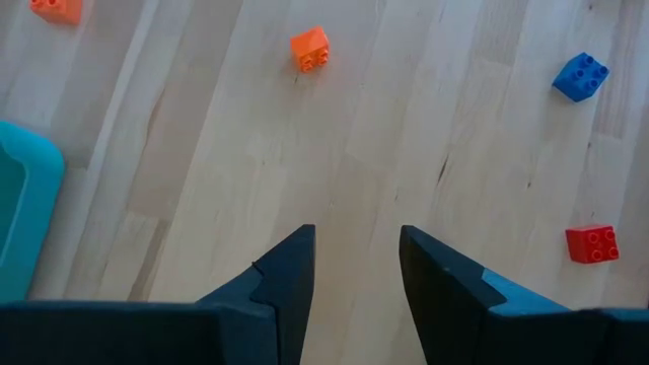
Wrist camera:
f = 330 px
the small orange block at x=309, y=44 aperture needed (cm) ... 3.5
the small orange block at x=309, y=44 distance from the small red block at x=591, y=238 (cm) ... 32.5
